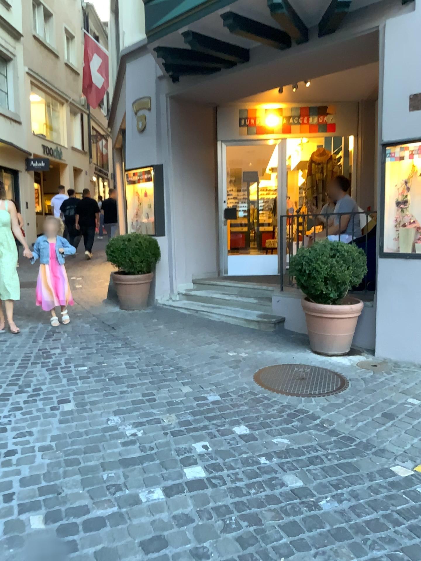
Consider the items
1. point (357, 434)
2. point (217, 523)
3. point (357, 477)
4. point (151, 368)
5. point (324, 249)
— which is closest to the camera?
point (217, 523)

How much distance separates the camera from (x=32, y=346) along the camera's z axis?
4410 mm

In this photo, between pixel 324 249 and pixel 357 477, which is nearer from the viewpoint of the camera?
pixel 357 477

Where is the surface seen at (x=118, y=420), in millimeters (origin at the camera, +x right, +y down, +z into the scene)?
(-561, 901, 2879)

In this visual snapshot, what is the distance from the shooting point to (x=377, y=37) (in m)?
4.15

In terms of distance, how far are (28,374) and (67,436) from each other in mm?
1166

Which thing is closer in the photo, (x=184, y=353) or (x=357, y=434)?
(x=357, y=434)

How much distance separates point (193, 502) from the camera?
2.08 meters

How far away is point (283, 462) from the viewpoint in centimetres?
242

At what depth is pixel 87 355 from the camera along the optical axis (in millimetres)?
4168

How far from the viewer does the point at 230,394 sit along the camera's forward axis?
3.33m

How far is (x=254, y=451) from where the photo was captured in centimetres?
253

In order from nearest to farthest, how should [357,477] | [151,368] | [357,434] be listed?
[357,477]
[357,434]
[151,368]

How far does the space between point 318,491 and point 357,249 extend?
8.30 feet

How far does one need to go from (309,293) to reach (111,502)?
2.74 meters

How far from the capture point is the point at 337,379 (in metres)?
3.64

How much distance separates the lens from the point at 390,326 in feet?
13.6

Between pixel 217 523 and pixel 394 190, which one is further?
pixel 394 190

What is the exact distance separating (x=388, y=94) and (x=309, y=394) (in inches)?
103

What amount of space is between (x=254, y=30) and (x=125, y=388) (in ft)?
11.7

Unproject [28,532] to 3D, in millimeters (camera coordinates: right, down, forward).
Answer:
(-725, 1035, 1875)

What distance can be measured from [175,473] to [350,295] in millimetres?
2878

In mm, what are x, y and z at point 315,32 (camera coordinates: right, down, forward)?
(1011, -2300, 4457)
